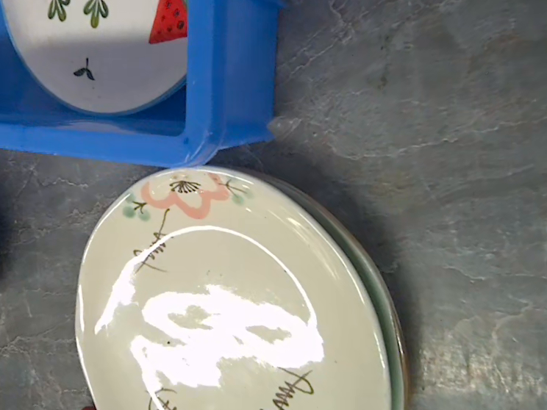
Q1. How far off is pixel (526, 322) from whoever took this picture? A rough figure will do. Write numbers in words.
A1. two hundred forty-eight millimetres

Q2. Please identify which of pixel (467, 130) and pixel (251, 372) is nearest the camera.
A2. pixel (467, 130)

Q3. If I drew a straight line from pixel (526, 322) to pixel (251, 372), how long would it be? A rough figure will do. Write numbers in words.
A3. one hundred thirty-nine millimetres

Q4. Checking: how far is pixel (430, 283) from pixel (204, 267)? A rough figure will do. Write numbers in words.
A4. one hundred twenty-two millimetres

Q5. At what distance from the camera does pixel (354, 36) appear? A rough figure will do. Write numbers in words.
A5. two hundred fifty-eight millimetres

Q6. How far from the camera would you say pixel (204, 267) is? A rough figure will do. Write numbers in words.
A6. two hundred ninety-four millimetres

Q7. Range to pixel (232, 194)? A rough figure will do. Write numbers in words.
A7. two hundred sixty-nine millimetres

